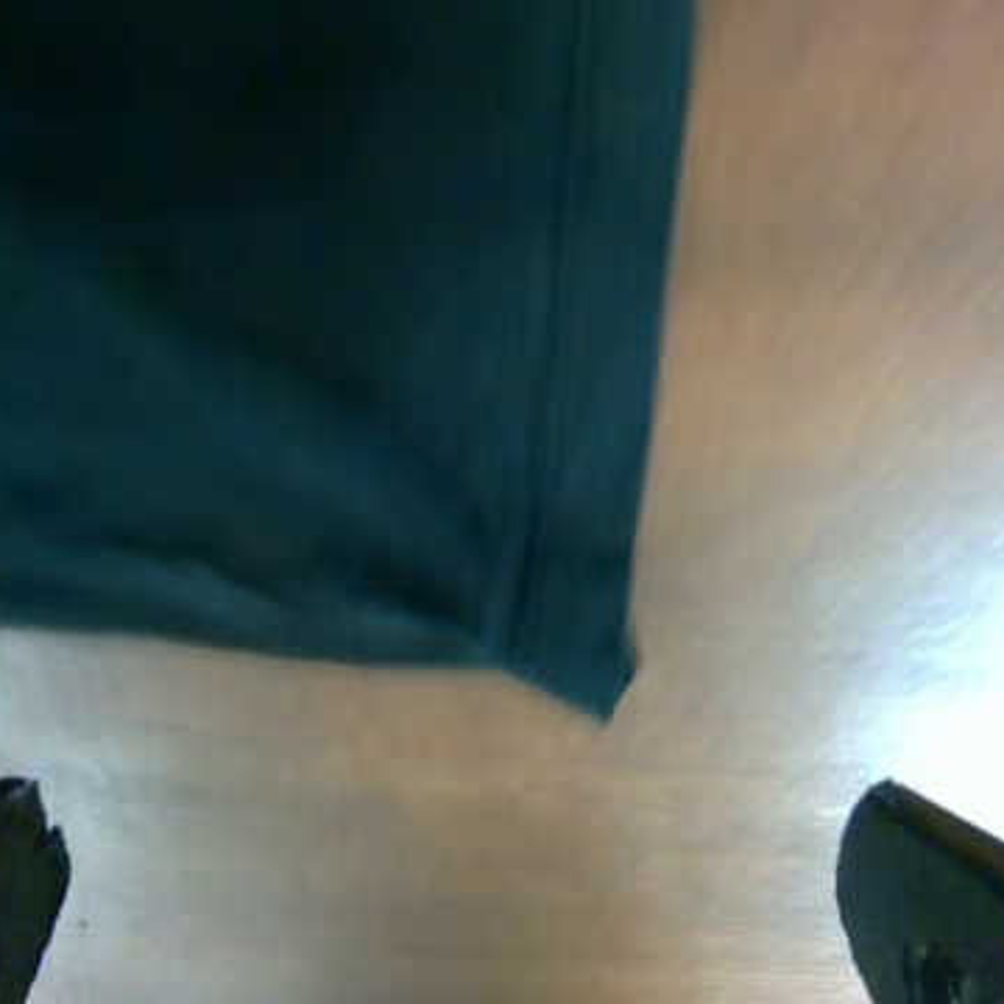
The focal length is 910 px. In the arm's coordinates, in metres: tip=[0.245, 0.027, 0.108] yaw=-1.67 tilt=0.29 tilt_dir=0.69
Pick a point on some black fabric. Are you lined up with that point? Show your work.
Black fabric: at (112, 308)
Going straight down, the gripper lands at: (557, 539)
Offset right in the image ≈ -0.107 m
Offset up in the image ≈ 0.051 m
Image right, in the arm's axes = (cos(yaw), sin(yaw)) = (cos(-1.67), sin(-1.67)) = (-0.099, -0.995)
Image up, in the arm's axes = (-sin(yaw), cos(yaw)) = (0.995, -0.099)
Move = offset right × image right + offset up × image up = -0.107 × (-0.099, -0.995) + 0.051 × (0.995, -0.099) = (0.061, 0.101) m
Goal = tip + move = (0.245, 0.027) + (0.061, 0.101) = (0.306, 0.128) m
Distance to move = √(0.061² + 0.101²) = 0.118 m
Lined up (within 0.02 m)? 0.118 ≥ 0.02, so no
